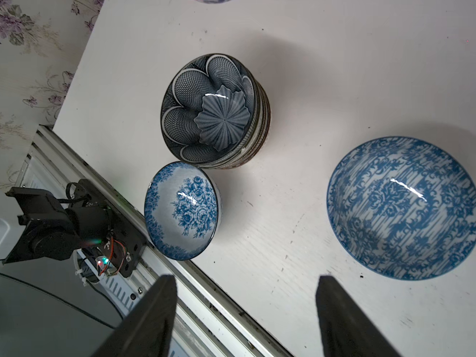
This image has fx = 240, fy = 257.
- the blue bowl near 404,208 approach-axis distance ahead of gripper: 5 inches
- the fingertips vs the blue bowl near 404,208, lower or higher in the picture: lower
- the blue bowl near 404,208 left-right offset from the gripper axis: right: 7 inches
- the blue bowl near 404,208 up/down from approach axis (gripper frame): down: 3 inches
